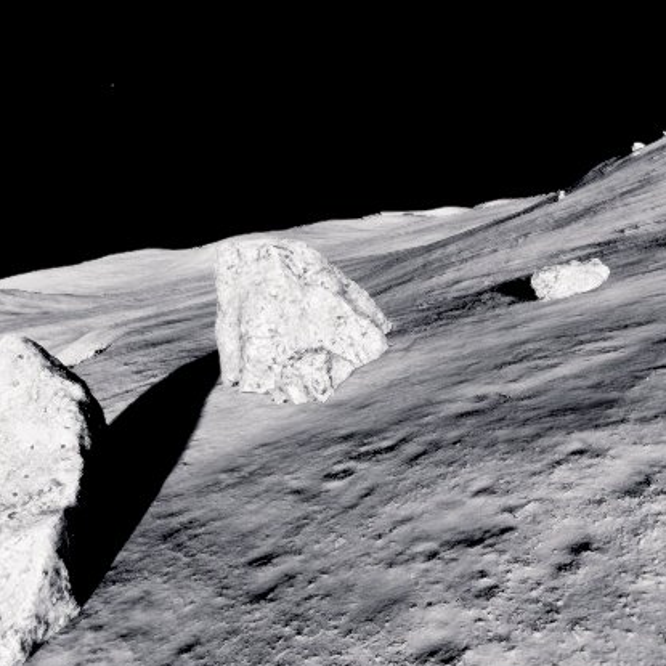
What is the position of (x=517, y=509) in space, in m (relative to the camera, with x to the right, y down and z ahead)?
(2.72, 2.62, 8.61)

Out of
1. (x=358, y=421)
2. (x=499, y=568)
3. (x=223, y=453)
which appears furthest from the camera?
(x=223, y=453)

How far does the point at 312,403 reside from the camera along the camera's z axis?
18132 millimetres

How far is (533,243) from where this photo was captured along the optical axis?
122 feet

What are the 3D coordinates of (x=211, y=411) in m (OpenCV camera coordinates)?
(-5.04, 3.12, 20.74)

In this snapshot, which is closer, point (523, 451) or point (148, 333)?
point (523, 451)

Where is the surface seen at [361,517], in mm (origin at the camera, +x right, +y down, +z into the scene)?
(444, 3345, 10064)

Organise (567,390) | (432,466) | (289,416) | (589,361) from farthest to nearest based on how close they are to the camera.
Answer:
(289,416) → (589,361) → (567,390) → (432,466)

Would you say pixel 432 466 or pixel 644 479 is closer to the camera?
pixel 644 479

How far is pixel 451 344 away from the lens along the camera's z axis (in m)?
18.6

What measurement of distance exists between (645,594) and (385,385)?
35.1ft

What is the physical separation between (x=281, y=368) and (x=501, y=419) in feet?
29.0

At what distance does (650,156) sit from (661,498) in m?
64.5

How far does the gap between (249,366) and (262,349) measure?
893 millimetres

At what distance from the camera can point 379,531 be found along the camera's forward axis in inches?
372

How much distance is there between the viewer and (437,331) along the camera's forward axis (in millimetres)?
21277

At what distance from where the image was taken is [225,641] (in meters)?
8.16

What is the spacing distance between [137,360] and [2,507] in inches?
1293

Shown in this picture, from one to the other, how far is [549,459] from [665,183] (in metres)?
42.7

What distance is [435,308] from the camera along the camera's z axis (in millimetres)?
25841

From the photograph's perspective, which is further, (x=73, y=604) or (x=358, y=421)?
(x=358, y=421)

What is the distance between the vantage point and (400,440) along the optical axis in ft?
41.2

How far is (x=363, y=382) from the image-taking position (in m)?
18.2
